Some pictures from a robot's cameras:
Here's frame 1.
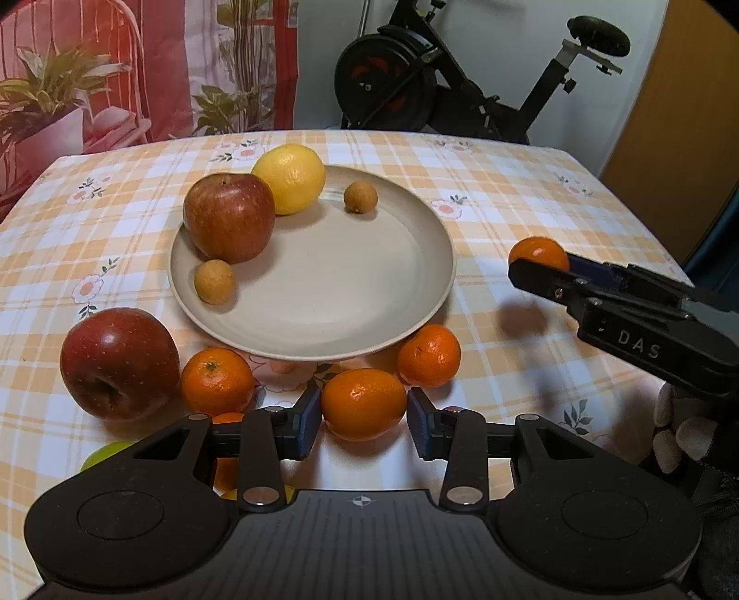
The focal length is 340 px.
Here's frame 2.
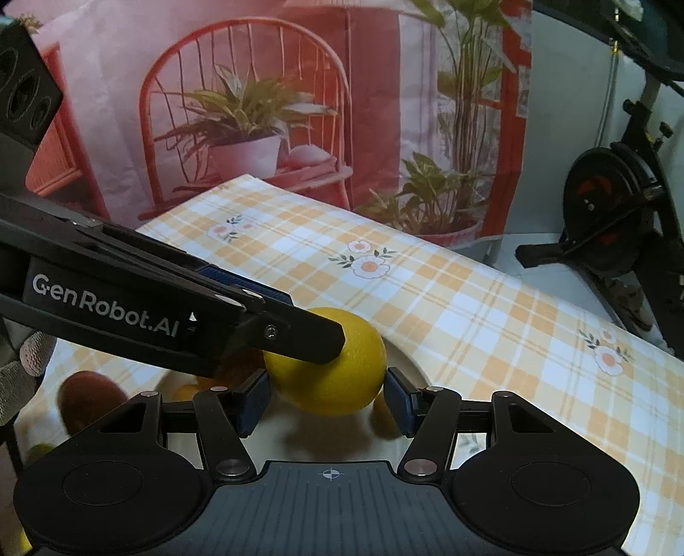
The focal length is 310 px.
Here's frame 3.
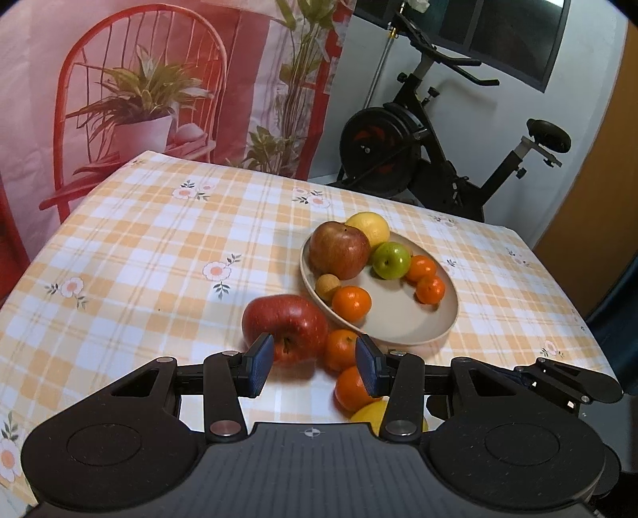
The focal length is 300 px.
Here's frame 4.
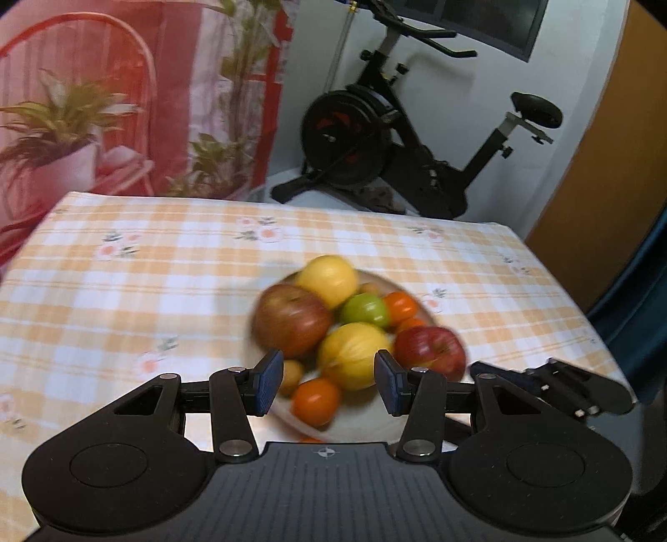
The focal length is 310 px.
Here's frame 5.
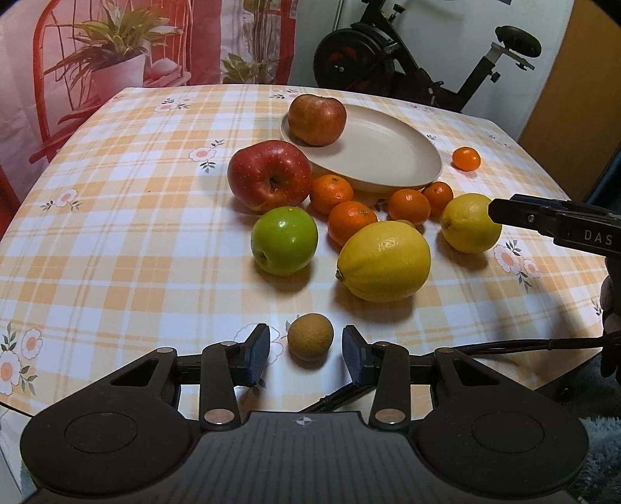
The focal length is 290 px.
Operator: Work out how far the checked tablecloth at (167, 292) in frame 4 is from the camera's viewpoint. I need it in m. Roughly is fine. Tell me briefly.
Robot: 0.30 m, roughly.
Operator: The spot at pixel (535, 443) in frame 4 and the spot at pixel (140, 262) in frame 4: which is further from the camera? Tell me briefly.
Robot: The spot at pixel (140, 262) in frame 4 lies farther out.
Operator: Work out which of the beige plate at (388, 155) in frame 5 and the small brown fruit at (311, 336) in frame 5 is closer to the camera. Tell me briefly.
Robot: the small brown fruit
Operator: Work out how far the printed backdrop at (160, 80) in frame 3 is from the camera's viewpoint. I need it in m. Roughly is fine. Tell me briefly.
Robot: 0.45 m, roughly.
